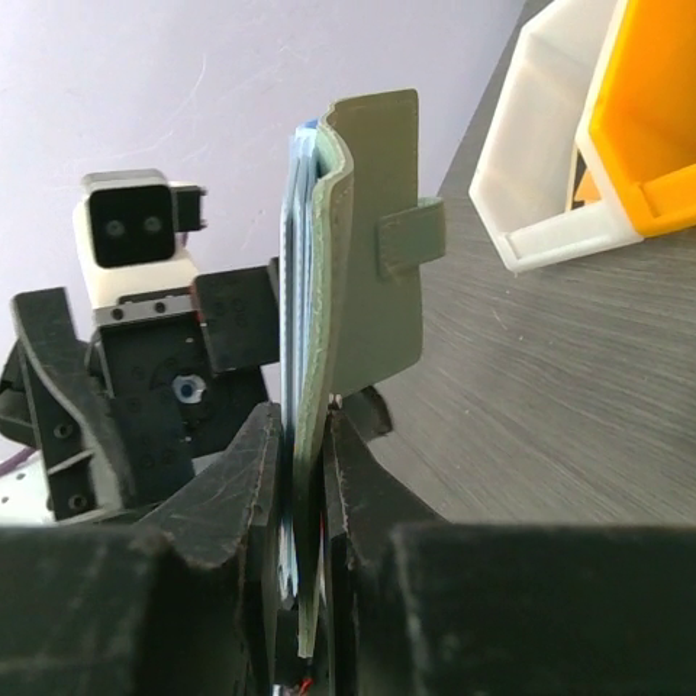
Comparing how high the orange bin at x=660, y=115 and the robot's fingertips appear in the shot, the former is higher.
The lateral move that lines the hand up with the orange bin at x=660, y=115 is 18.7cm to the right.
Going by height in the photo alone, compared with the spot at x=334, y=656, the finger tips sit higher.
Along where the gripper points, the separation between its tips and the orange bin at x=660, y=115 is 22.9cm.
